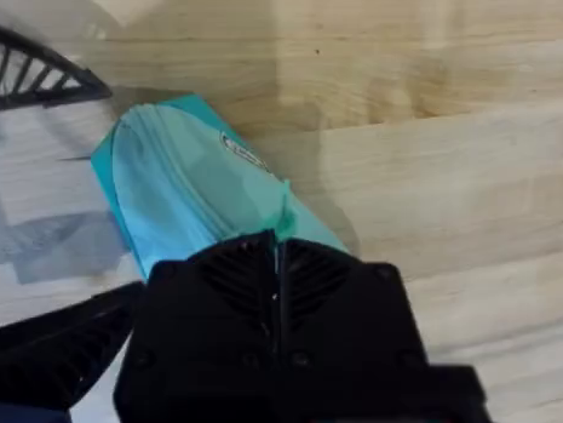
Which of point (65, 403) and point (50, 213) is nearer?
point (65, 403)

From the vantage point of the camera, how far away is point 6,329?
184mm

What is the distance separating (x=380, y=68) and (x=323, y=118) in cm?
4.8

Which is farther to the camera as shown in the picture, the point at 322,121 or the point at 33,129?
the point at 322,121

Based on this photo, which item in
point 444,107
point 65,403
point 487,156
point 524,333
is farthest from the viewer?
point 524,333

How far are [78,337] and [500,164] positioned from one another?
31.3 centimetres

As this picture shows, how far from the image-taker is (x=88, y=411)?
33.9 centimetres

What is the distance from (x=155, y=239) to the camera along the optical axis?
22.9cm

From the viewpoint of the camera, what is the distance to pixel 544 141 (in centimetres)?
34.7

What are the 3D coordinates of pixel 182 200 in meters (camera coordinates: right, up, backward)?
(-0.048, 0.005, -0.214)

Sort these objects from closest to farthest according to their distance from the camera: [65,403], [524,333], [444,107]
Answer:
[65,403], [444,107], [524,333]

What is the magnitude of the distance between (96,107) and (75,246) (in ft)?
0.30

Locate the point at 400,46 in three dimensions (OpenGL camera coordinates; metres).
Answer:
(0.076, 0.106, -0.286)

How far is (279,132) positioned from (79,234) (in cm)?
14.4

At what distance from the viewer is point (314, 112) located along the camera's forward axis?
11.36 inches

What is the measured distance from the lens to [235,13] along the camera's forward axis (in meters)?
0.25

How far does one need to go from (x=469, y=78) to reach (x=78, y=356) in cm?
29.2

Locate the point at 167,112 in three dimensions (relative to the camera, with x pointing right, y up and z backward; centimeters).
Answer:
(-5.8, 5.1, -22.5)

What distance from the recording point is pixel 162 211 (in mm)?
221

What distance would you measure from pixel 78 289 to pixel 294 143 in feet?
0.58

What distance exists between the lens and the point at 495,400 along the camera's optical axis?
465 millimetres

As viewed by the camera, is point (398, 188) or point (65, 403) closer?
point (65, 403)

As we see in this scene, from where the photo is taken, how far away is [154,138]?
0.22m
